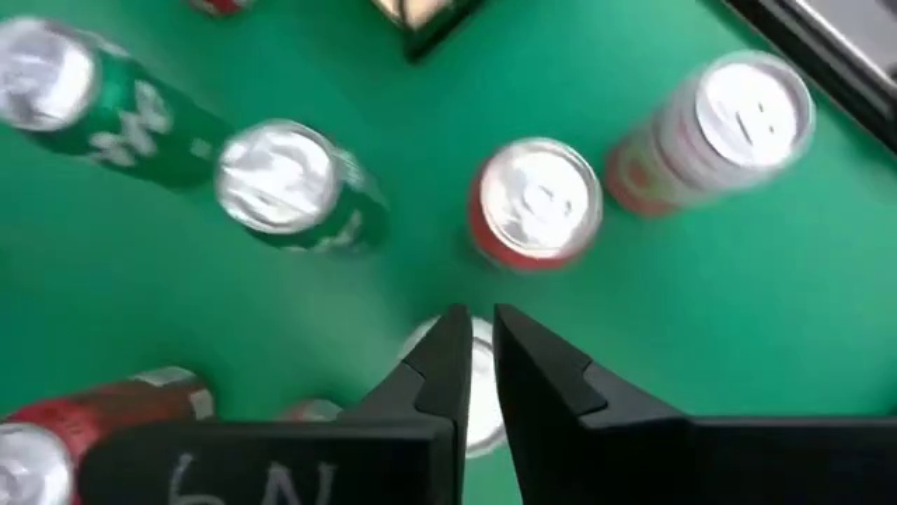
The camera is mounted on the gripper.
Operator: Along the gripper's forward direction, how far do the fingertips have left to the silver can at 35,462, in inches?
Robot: 2.2
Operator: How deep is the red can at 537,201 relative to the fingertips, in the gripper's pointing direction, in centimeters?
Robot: 10.6
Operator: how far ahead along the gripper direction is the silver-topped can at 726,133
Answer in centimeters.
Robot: 11.7
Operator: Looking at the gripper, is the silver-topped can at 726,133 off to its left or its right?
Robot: right
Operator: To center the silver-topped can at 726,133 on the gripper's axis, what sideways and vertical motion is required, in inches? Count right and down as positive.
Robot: 4.6, -1.3
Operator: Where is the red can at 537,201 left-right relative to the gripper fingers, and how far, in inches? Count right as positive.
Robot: 1.2
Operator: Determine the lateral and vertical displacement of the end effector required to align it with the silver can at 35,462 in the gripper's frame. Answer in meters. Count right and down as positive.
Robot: -0.192, 0.102
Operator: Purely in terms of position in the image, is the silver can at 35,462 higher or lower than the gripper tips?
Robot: lower
